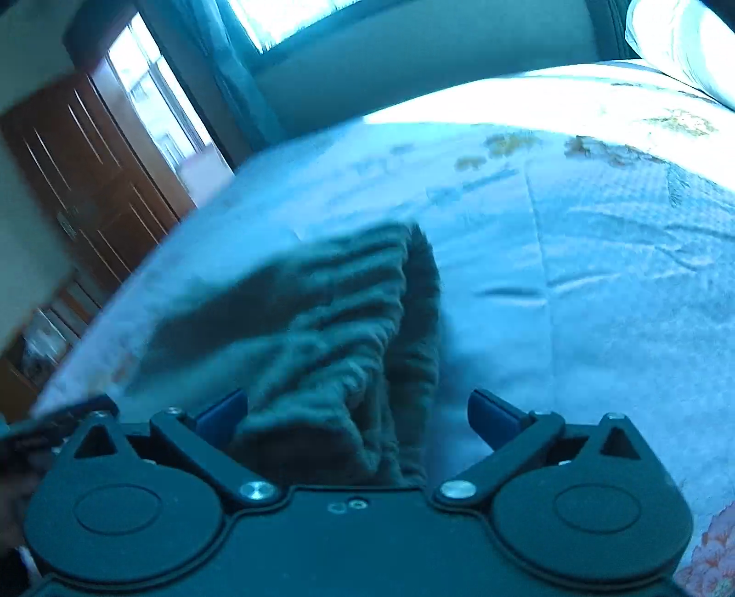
[request] Along the viewing direction, how far away is the surface at (534, 98)?
[reply] about 51.1 centimetres
[request] Range to the surface at (536, 352)?
[reply] about 17.7 centimetres
[request] Pick the farther one: the surface at (346, 184) or the surface at (128, 207).
[reply] the surface at (128, 207)
[request] Work out how far the surface at (524, 66) is from the camera's viewpoint.
[reply] about 101.4 centimetres
[request] Which one is closer up, the surface at (330, 224) or the surface at (506, 447)?
[reply] the surface at (506, 447)
[request] Calculate the distance from the surface at (524, 66) to the surface at (534, 98).
[reply] about 85.0 centimetres
[request] Q: distance between the surface at (506, 447) and the surface at (330, 224)?
[reply] about 37.9 centimetres
